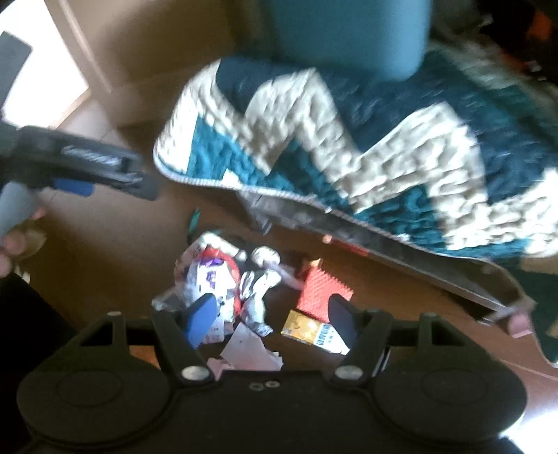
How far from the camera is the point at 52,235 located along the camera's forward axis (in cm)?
77.4

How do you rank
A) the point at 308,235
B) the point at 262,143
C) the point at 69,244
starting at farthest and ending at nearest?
the point at 69,244, the point at 308,235, the point at 262,143

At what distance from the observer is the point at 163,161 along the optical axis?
0.384m

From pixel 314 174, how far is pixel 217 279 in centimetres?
25.8

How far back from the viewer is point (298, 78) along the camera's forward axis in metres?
0.237

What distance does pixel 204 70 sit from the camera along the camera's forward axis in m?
0.295

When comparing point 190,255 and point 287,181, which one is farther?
point 190,255

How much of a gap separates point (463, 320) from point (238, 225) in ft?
1.899

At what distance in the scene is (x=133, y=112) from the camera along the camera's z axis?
95.2 cm

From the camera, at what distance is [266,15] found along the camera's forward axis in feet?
0.700

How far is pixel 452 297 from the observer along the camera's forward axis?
45.9 centimetres

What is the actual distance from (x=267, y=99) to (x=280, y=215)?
0.286 metres

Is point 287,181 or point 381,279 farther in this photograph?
point 381,279

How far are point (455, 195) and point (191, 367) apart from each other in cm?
26.6

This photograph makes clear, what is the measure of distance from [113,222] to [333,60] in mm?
788

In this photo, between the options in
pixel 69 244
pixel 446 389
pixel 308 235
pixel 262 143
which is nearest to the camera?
pixel 446 389

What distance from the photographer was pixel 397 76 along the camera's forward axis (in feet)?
0.705

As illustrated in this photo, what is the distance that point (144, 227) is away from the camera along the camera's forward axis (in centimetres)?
69.4

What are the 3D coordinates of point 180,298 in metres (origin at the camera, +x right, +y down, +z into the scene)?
(-0.209, 0.138, 0.537)

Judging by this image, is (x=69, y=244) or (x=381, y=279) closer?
(x=381, y=279)

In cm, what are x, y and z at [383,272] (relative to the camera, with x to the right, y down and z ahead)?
(23.2, 7.7, 52.0)

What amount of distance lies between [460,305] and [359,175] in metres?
0.421

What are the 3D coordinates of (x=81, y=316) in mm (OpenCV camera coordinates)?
(-577, 237, 583)
